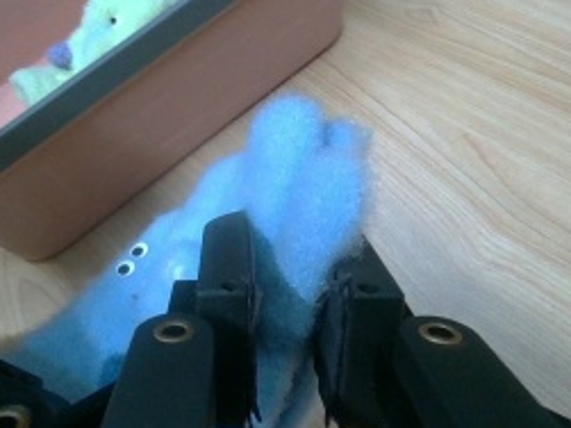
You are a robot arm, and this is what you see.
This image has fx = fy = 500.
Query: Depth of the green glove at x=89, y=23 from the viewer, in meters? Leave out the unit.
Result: 0.295
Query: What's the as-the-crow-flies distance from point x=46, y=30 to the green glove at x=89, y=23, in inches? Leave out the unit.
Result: 3.5
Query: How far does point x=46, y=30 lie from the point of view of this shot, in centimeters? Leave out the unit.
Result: 35.7
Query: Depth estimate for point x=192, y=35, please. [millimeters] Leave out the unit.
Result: 228
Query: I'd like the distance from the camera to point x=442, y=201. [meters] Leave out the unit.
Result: 0.243
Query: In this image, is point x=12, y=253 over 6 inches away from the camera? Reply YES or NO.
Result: YES
